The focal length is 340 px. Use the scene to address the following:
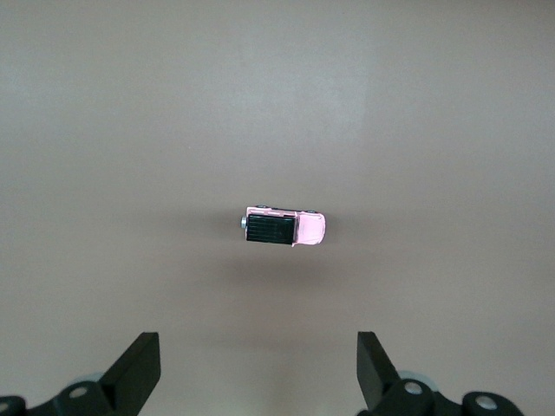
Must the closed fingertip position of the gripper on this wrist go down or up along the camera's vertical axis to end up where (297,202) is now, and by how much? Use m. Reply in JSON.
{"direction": "up", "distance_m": 0.078}

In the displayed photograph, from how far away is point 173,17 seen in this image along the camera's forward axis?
49.7cm

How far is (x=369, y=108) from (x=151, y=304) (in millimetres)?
492

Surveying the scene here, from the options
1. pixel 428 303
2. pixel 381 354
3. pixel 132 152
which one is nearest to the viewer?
pixel 381 354

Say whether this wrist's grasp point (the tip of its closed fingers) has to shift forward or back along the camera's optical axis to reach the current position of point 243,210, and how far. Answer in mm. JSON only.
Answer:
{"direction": "forward", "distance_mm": 389}

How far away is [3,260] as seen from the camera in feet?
1.90

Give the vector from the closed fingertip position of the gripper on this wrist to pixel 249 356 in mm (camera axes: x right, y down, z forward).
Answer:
(-45, 199, 438)

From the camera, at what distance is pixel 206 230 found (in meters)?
0.56

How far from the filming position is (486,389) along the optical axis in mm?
605

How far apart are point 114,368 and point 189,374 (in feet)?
1.83

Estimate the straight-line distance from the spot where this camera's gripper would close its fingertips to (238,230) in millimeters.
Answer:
401

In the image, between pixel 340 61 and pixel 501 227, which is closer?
pixel 340 61

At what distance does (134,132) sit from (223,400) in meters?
0.50

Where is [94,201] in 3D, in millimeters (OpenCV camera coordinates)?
(-309, -17, 554)

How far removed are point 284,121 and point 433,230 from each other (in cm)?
30.1

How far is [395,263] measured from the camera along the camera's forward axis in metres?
0.57

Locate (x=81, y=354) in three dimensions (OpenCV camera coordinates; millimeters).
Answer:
(-360, 259, 603)

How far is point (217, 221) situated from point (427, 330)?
41.2 centimetres

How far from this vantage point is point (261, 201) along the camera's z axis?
1.803ft

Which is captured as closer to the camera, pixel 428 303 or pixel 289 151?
pixel 289 151

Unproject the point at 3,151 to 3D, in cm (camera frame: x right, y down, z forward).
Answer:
(-45.0, -9.8, 54.1)

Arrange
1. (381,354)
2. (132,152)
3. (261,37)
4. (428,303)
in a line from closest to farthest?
1. (381,354)
2. (261,37)
3. (132,152)
4. (428,303)

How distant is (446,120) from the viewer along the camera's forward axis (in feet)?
1.70

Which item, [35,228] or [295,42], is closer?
[295,42]

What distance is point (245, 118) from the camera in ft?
1.72

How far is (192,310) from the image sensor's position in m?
0.59

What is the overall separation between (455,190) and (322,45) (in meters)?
0.31
